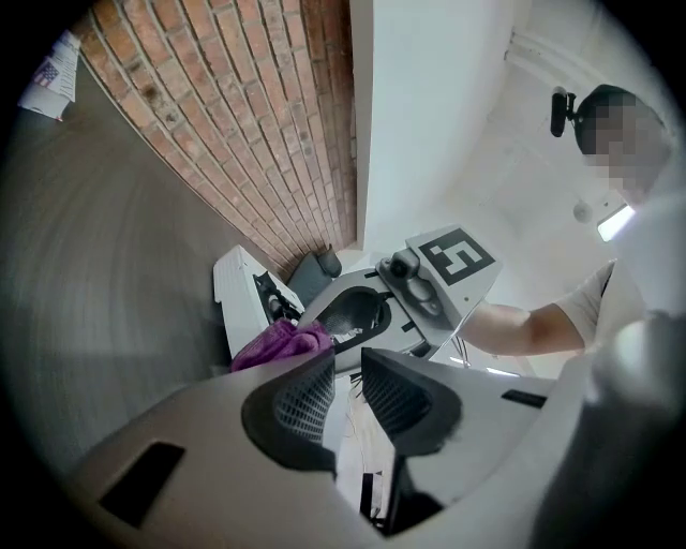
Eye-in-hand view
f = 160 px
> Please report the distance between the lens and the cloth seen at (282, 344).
10cm
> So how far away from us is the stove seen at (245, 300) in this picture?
22cm
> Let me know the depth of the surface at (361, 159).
70cm
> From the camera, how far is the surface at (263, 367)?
8cm
